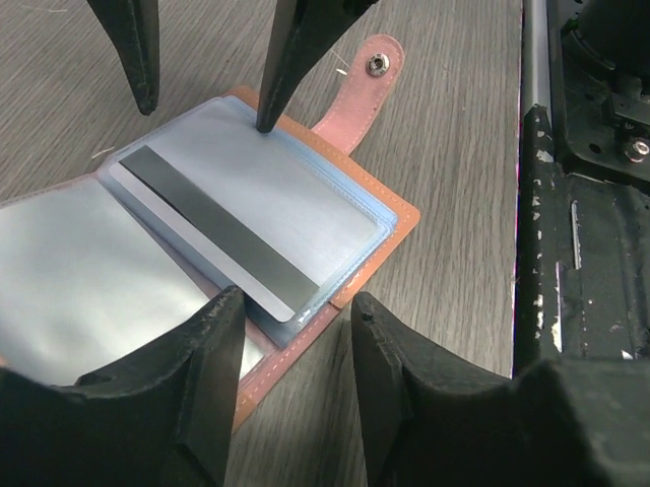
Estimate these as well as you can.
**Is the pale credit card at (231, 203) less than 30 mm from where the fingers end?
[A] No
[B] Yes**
A

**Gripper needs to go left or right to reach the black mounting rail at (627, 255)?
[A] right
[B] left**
A

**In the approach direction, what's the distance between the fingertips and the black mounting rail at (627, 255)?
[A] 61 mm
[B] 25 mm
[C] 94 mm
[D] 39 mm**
D

